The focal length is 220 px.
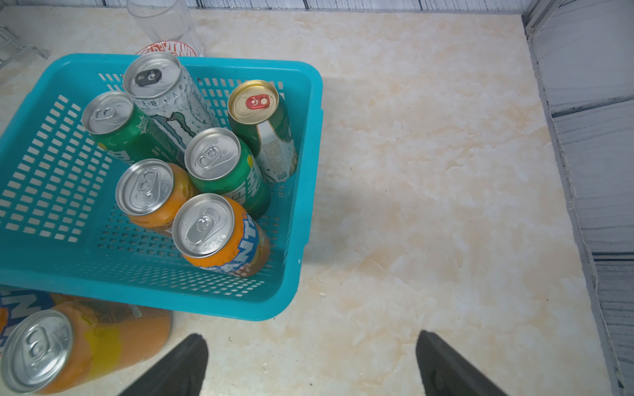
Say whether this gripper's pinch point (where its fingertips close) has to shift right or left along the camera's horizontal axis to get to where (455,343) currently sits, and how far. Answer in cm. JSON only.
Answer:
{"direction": "right", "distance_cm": 16.0}

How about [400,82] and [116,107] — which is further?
[400,82]

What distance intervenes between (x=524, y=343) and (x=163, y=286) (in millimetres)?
379

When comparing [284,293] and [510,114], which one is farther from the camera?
[510,114]

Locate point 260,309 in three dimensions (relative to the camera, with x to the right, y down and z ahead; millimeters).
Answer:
(-41, 74, 174)

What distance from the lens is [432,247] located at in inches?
11.10

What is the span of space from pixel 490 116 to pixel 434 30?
0.613ft

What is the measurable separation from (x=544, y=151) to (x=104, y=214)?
63.5 cm

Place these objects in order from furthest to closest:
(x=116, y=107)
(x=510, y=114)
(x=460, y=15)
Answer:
(x=460, y=15) → (x=510, y=114) → (x=116, y=107)

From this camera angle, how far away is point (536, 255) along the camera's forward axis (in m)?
0.271

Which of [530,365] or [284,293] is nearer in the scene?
[284,293]

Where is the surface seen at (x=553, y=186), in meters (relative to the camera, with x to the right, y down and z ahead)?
(0.323, -0.028, 0.296)

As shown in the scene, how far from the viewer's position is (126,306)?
21.9cm

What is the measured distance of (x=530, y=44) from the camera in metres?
0.382

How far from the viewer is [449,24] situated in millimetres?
399

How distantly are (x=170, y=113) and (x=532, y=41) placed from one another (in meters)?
0.573

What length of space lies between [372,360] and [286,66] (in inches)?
12.89

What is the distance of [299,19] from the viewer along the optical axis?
43.0 centimetres

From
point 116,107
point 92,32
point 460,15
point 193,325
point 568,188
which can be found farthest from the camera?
point 92,32

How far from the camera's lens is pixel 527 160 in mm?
310

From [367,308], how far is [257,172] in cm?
19.5

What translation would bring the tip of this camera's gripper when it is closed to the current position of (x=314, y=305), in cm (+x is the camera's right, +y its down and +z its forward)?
(0.2, 5.9, 17.5)

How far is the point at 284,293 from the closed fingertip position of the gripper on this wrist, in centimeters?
8.7

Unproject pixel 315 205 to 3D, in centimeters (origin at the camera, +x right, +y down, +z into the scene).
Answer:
(0.4, -0.4, 30.9)

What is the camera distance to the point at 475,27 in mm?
393

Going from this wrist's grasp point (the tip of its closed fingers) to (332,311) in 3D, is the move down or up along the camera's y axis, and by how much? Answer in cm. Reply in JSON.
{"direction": "down", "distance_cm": 6.4}

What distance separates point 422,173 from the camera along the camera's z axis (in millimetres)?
313
